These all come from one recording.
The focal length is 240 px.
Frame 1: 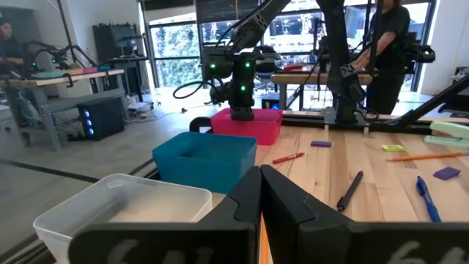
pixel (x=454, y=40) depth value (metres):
3.42
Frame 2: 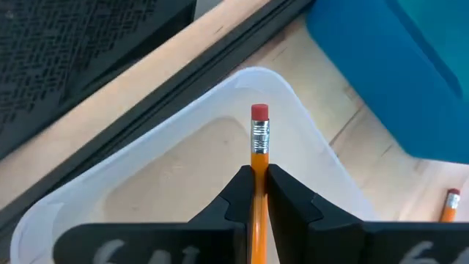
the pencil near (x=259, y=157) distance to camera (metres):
0.10
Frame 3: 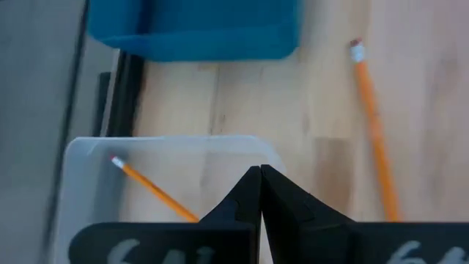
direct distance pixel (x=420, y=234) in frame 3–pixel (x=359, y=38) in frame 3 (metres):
0.20
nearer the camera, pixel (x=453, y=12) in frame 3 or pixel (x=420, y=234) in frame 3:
pixel (x=420, y=234) in frame 3
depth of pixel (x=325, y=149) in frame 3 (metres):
0.19
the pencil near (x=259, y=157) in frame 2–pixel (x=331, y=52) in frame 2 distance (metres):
0.14
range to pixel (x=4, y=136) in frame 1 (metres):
3.27
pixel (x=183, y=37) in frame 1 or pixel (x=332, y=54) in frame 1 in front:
pixel (x=332, y=54) in frame 1
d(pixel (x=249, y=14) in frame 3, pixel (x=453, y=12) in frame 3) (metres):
0.16
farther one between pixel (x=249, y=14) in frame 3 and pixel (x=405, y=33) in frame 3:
pixel (x=249, y=14) in frame 3
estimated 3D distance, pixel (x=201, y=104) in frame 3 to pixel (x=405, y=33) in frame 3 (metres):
0.18
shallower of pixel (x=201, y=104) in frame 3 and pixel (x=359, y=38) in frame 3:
pixel (x=359, y=38) in frame 3
